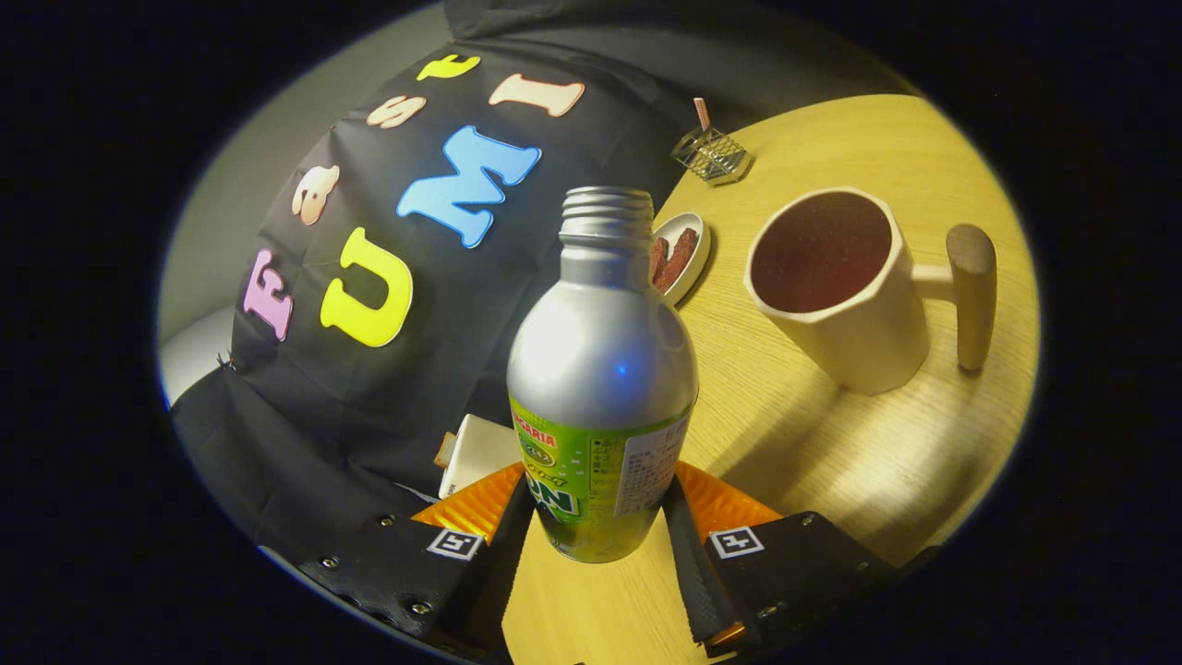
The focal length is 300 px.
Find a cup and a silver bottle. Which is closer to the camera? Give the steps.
Cup: at (835, 280), depth ≈ 14.9 cm
Silver bottle: at (601, 356), depth ≈ 7.7 cm
Comparison: 7.7 < 14.9
Closer: silver bottle
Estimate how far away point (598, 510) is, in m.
0.10
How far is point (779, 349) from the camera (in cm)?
24.1
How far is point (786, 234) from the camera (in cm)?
14.1
